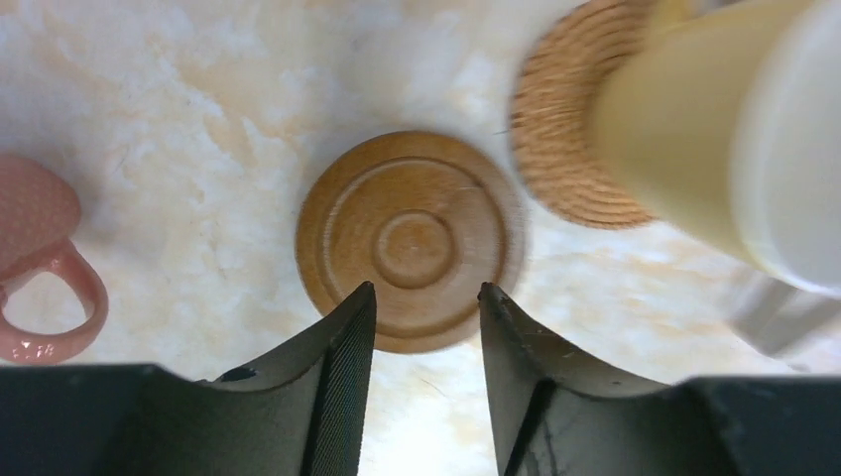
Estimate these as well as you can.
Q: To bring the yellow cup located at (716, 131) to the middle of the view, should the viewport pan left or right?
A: Right.
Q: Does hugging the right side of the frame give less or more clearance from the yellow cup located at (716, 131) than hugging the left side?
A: Less.
